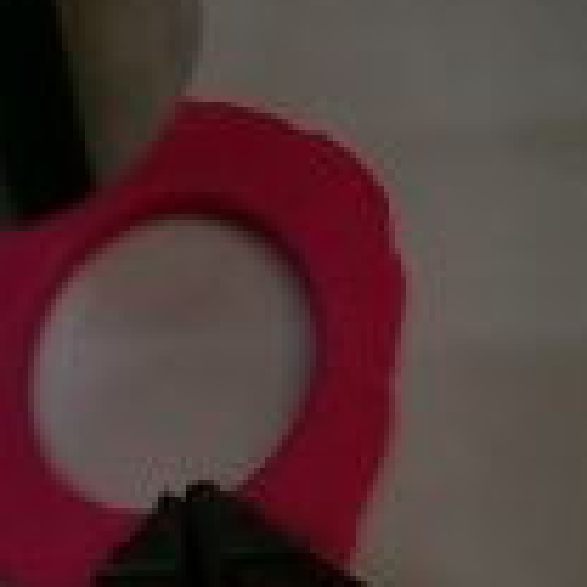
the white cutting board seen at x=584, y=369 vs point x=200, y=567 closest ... point x=200, y=567
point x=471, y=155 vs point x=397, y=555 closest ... point x=397, y=555
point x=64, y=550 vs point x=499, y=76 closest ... point x=64, y=550
